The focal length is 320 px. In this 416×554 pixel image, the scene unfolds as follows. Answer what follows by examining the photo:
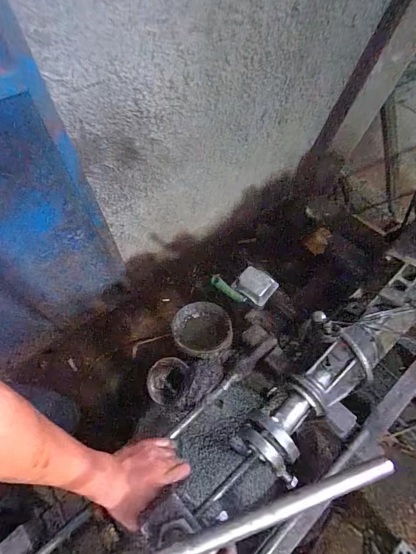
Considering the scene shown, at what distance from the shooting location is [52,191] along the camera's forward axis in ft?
2.782

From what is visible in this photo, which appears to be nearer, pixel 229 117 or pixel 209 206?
pixel 229 117

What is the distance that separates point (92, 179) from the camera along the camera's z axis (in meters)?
0.911

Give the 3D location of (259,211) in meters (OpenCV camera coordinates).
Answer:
(0.244, -0.312, 1.520)

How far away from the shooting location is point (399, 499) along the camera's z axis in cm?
108.0

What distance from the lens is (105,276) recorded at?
118.9cm

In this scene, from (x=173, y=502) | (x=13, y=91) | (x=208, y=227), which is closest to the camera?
(x=173, y=502)

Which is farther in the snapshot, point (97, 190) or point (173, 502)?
point (97, 190)

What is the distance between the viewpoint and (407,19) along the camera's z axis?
1.079 metres

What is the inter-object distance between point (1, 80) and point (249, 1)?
618 millimetres

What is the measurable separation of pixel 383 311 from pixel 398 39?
112.1 cm

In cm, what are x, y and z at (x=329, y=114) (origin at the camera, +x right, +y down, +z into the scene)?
(49.6, -66.4, 130.6)

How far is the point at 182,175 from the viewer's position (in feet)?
3.675

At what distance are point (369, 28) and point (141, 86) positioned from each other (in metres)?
0.883

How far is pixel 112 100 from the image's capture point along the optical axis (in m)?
0.792

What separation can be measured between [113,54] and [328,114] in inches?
36.32

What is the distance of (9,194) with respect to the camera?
0.777 meters

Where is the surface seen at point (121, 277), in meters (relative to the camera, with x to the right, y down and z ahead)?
(-0.333, 0.001, 1.228)

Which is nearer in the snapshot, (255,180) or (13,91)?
(13,91)

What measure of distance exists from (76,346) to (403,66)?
161.3 cm

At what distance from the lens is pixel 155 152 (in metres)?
0.980

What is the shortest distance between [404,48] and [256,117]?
572mm

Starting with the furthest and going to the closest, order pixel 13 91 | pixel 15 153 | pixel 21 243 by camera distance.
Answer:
pixel 21 243, pixel 15 153, pixel 13 91
